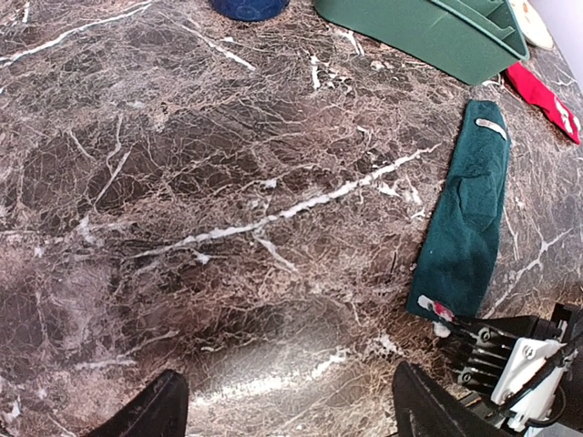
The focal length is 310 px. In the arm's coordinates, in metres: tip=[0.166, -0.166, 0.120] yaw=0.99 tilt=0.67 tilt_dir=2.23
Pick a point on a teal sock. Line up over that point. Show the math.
Teal sock: pixel (465, 219)
Going straight down, the gripper lands at: (245, 333)
Offset right in the picture ~ 0.185 m
Offset up in the picture ~ 0.081 m
Picture right, in the arm's axes = (cos(yaw), sin(yaw)) = (cos(0.99), sin(0.99)) = (0.549, 0.836)
Picture up, in the arm's axes = (-sin(yaw), cos(yaw)) = (-0.836, 0.549)
Move = offset right * picture right + offset up * picture up = 0.185 * (0.549, 0.836) + 0.081 * (-0.836, 0.549) = (0.034, 0.199) m
New position = tip + move = (0.166, -0.166) + (0.034, 0.199) = (0.200, 0.033) m
Length of the move = sqrt(0.034**2 + 0.199**2) = 0.202 m
Already lined up (within 0.02 m)? 0.202 >= 0.02, so no
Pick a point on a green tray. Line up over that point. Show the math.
Green tray: pixel (410, 27)
Going straight down, the gripper lands at: (245, 333)
Offset right in the picture ~ 0.145 m
Offset up in the picture ~ 0.264 m
Picture right, in the arm's axes = (cos(yaw), sin(yaw)) = (cos(0.99), sin(0.99)) = (0.549, 0.836)
Picture up, in the arm's axes = (-sin(yaw), cos(yaw)) = (-0.836, 0.549)
Move = offset right * picture right + offset up * picture up = 0.145 * (0.549, 0.836) + 0.264 * (-0.836, 0.549) = (-0.141, 0.266) m
New position = tip + move = (0.166, -0.166) + (-0.141, 0.266) = (0.025, 0.100) m
Length of the move = sqrt((-0.141)**2 + 0.266**2) = 0.301 m
Already lined up (within 0.02 m)? 0.301 >= 0.02, so no
